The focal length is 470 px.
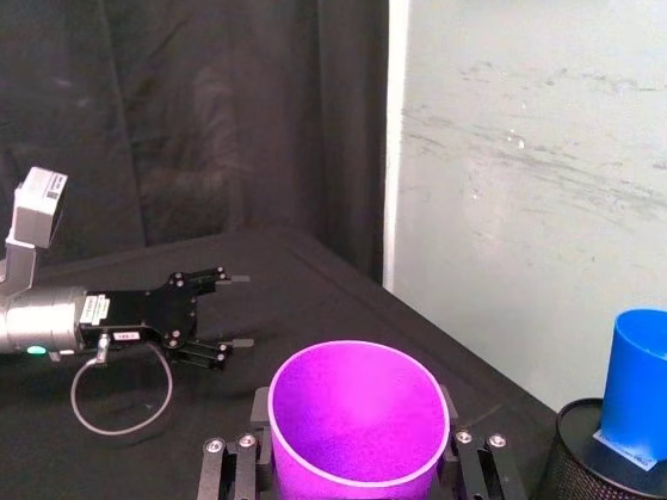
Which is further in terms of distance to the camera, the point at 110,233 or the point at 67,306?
the point at 110,233

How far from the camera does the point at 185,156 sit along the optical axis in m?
0.819

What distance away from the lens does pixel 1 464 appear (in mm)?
398

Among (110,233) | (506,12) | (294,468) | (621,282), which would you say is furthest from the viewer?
(110,233)

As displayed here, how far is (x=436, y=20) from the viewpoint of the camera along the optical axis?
2.874ft

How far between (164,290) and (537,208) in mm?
592

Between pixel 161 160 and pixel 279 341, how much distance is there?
16.39 inches

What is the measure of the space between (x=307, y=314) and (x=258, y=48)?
482 millimetres

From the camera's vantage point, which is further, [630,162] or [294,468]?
[630,162]

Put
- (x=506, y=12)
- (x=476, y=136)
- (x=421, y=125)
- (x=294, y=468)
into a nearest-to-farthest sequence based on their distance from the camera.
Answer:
1. (x=294, y=468)
2. (x=506, y=12)
3. (x=476, y=136)
4. (x=421, y=125)

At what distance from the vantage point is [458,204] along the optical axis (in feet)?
3.019

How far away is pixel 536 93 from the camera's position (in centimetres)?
72.2

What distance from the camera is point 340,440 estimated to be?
0.556ft

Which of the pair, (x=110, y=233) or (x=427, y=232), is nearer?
(x=110, y=233)

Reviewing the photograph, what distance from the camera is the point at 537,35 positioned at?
699 mm

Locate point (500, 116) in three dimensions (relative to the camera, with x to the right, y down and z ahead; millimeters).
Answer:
(277, -222, 789)

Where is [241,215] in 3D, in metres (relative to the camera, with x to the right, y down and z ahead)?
(-0.181, -0.068, 0.921)

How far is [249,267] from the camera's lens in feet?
2.474

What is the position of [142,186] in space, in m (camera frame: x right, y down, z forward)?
(-0.328, -0.109, 0.795)

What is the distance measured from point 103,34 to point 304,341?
1.776 feet

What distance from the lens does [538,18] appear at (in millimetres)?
694

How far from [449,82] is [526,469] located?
0.687 metres
